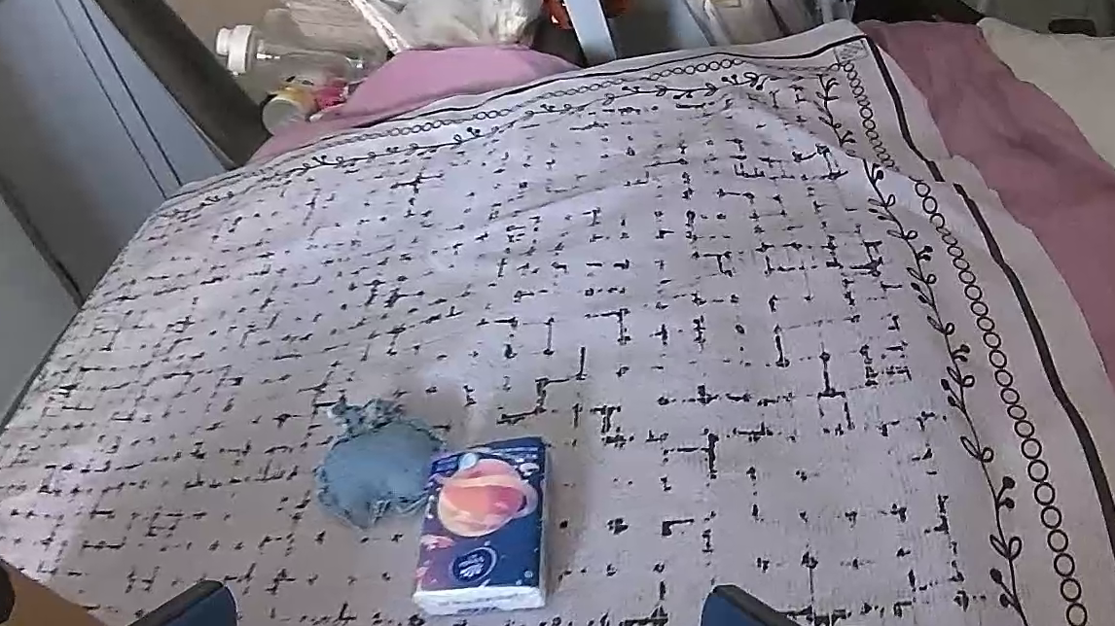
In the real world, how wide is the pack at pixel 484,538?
51 mm
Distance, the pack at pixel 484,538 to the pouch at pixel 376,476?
76 mm
